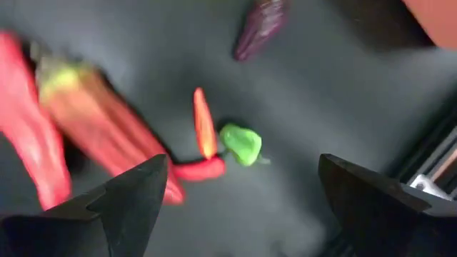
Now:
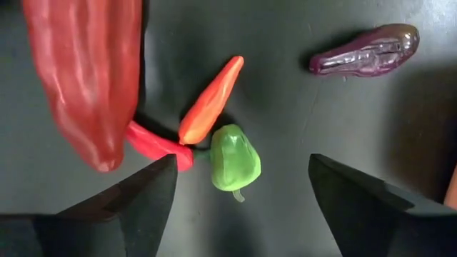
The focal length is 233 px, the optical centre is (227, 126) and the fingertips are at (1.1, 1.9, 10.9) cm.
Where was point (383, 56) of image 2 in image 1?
[269, 17]
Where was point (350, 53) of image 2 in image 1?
[249, 32]
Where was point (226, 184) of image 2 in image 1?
[246, 161]
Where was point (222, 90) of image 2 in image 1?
[202, 115]
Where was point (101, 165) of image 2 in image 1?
[177, 199]
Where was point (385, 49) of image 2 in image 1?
[266, 12]
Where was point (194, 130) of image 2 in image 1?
[207, 146]
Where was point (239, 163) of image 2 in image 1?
[243, 144]
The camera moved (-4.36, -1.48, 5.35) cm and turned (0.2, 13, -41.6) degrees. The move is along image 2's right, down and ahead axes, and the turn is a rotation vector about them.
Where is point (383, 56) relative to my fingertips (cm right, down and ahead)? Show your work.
Match in image 1: (269, 17)
Lens distortion: small
Corrected for the turn = (269, 17) rotated by (-0.2, -13, 41.6) degrees = (278, 58)
Disparity in x = 278 − 383 = -105 px
Pixels from centre = 278 − 227 = 51 px
Depth = (focal length × move right − pixels from centre × move ahead) / disparity = (233 × (-4.36) − 51 × 5.35) / (-105) = (-1015.88 − 272.85) / (-105) = -1288.73 / (-105) = 12.3 cm
Right of the camera = (x − centre x) × depth / focal length = (383 − 227) × 12.3 / 233 = 8.2 cm
Down from the camera = (y − centre y) × depth / focal length = (56 − 126) × 12.3 / 233 = -3.7 cm
Offset = (right, down, depth) − fingertips = (8.2, -3.7, 12.3) − (1.1, 1.9, 10.9) = (7.1, -5.6, 1.4) cm
Is that point where the fingertips would close? no
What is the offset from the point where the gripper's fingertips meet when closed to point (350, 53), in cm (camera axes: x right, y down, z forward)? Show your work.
Match in image 1: (249, 32)
Lens distortion: small
Corrected for the turn = (249, 32) rotated by (-0.2, -13, 41.6) degrees = (256, 55)
Disparity in x = 256 − 350 = -94 px
Pixels from centre = 256 − 227 = 29 px
Depth = (focal length × move right − pixels from centre × move ahead) / disparity = (233 × (-4.36) − 29 × 5.35) / (-94) = (-1015.88 − 155.15) / (-94) = -1171.03 / (-94) = 12.5 cm
Right of the camera = (x − centre x) × depth / focal length = (350 − 227) × 12.5 / 233 = 6.6 cm
Down from the camera = (y − centre y) × depth / focal length = (53 − 126) × 12.5 / 233 = -3.9 cm
Offset = (right, down, depth) − fingertips = (6.6, -3.9, 12.5) − (1.1, 1.9, 10.9) = (5.5, -5.8, 1.6) cm
Is that point where the fingertips would close? no
